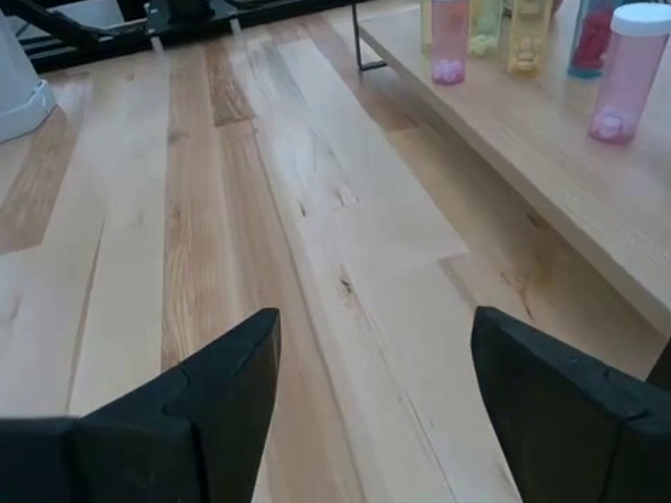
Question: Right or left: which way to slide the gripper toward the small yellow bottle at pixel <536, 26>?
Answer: right

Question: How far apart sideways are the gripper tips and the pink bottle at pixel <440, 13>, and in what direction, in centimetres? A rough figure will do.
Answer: 6 cm right

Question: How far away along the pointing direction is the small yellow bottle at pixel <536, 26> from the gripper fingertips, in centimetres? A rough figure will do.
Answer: around 23 cm

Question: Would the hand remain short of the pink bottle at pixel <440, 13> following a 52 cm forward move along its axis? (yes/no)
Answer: no

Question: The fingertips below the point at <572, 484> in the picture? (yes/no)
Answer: no

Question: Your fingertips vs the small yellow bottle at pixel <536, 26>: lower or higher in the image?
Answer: lower

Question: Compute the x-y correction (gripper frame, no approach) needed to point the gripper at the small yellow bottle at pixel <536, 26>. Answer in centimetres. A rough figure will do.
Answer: 12 cm right; 9 cm up

